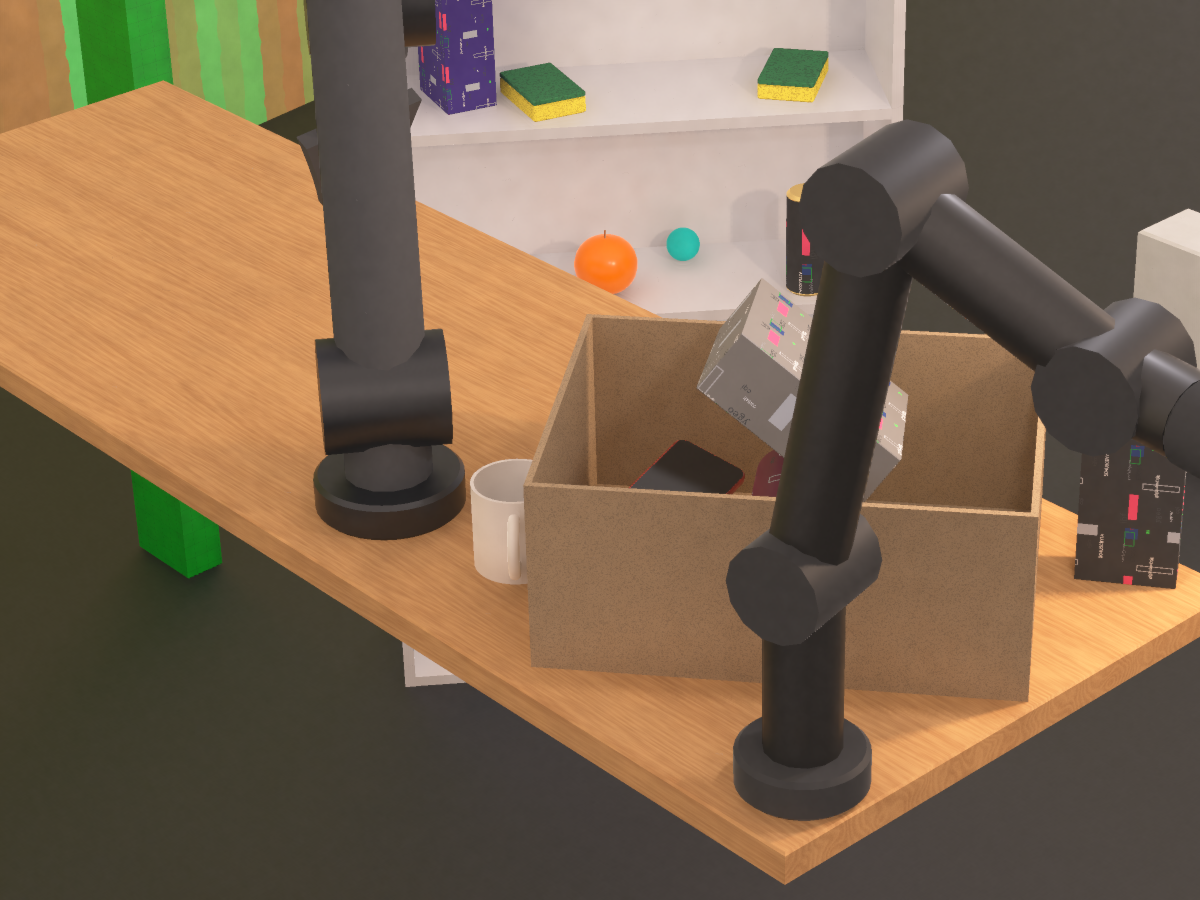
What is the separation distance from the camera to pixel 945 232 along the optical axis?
77.21 inches

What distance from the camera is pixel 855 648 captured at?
2352mm

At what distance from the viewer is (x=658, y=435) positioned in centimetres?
262.7

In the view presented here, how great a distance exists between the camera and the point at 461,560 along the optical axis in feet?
8.39

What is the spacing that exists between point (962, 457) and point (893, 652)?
29.7 centimetres

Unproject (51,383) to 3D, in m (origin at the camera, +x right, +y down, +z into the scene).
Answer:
(-0.528, -0.064, 2.862)

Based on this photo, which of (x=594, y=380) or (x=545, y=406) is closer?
(x=594, y=380)

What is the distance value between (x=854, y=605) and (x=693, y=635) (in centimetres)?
13.3

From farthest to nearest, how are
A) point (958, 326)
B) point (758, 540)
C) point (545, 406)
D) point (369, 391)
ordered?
point (958, 326) > point (545, 406) > point (369, 391) > point (758, 540)

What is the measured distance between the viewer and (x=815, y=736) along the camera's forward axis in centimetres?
220.7

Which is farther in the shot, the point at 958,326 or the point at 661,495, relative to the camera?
the point at 958,326

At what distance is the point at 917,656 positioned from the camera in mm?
2347

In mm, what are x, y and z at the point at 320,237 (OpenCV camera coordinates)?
(-295, -224, 3135)

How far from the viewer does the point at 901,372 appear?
255.7 cm

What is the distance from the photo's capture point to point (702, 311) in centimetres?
367.2

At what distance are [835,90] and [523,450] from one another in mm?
1053

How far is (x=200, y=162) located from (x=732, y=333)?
3.659 ft

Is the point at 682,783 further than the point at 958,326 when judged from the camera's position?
No

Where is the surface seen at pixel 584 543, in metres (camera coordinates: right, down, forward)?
(-0.012, 0.074, 2.346)

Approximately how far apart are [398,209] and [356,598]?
0.33 meters

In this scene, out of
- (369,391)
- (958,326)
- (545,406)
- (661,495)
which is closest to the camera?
(661,495)

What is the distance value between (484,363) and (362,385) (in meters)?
0.35

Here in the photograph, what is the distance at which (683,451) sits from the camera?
256.5 cm
